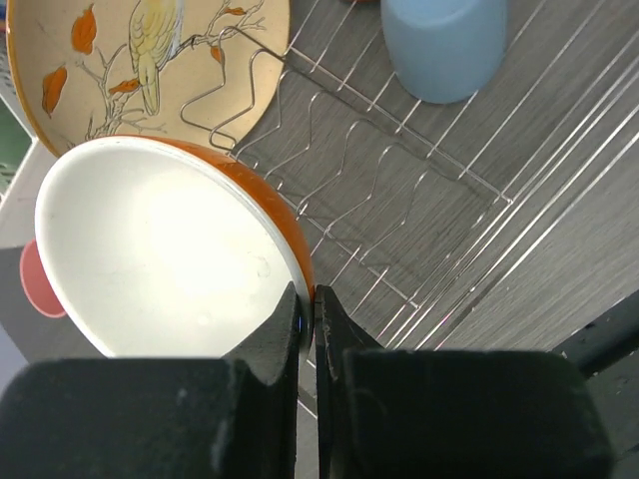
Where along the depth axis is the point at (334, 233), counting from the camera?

About 36.3 centimeters.

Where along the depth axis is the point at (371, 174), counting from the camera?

About 34.3 centimeters.

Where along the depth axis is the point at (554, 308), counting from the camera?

About 30.4 centimeters.

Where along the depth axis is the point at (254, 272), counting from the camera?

About 18.1 centimeters.

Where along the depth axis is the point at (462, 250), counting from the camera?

About 32.4 centimeters.

